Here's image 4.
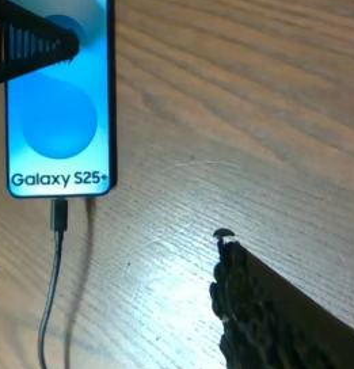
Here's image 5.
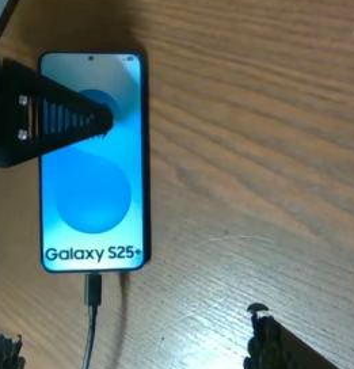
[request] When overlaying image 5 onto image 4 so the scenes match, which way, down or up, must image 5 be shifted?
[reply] up
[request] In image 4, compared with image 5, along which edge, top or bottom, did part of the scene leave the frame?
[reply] top
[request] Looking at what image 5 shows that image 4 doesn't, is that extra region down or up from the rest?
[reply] up
